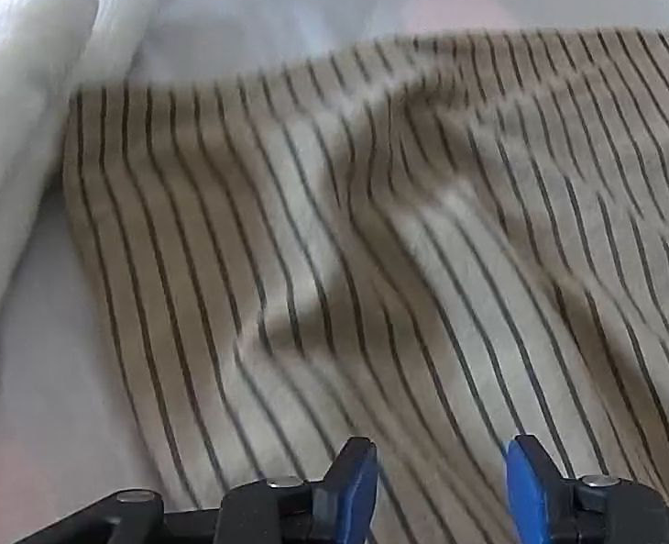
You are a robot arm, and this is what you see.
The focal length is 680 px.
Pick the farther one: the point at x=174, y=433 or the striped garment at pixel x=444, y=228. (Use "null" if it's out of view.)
the striped garment at pixel x=444, y=228

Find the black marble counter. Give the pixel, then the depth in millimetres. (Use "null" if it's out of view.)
null

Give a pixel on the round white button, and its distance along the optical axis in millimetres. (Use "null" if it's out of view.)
null

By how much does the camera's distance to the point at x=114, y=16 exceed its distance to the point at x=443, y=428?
approx. 73 mm

